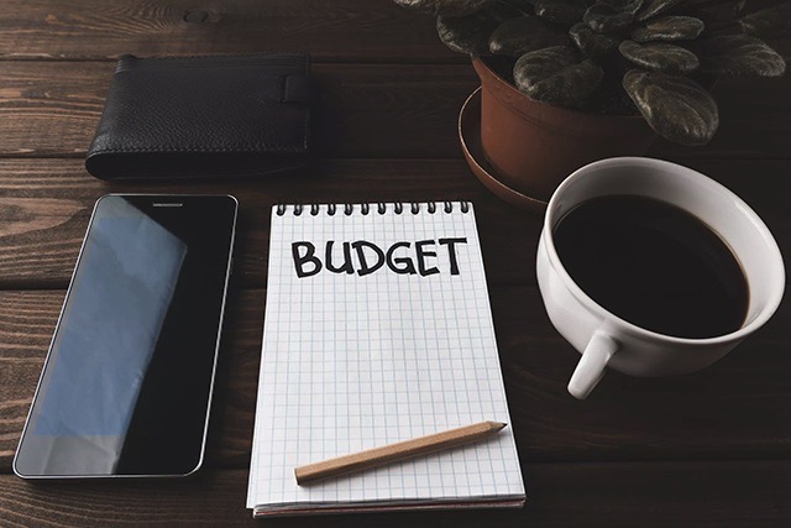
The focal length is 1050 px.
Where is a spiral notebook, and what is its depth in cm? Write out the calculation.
Pixel: (378, 360)
Edge pixels: (368, 204), (386, 508)
Size in pixels = sqrt((386 - 368)^2 + (508 - 204)^2) = 305 px
Real size ≈ 13.6 cm
Distance from the camera = focal length * real size / size in pixels = 1050 * 13.6 / 305 = 46.8 cm
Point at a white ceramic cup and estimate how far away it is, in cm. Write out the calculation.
Pixel: (621, 333)
Edge pixels: (564, 335), (744, 204)
Size in pixels = sqrt((744 - 564)^2 + (335 - 204)^2) = 223 px
Real size ≈ 9.4 cm
Distance from the camera = focal length * real size / size in pixels = 1050 * 9.4 / 223 = 44.3 cm
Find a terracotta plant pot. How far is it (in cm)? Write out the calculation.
Pixel: (549, 137)
Edge pixels: (482, 125), (643, 152)
Size in pixels = sqrt((643 - 482)^2 + (152 - 125)^2) = 163 px
Real size ≈ 7.5 cm
Distance from the camera = focal length * real size / size in pixels = 1050 * 7.5 / 163 = 48.3 cm
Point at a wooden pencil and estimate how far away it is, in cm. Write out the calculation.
Pixel: (396, 451)
Edge pixels: (297, 476), (504, 424)
Size in pixels = sqrt((504 - 297)^2 + (476 - 424)^2) = 213 px
Real size ≈ 8.8 cm
Distance from the camera = focal length * real size / size in pixels = 1050 * 8.8 / 213 = 43.4 cm
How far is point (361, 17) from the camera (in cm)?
65.3
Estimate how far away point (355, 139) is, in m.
0.568
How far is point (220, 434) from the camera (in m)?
0.449
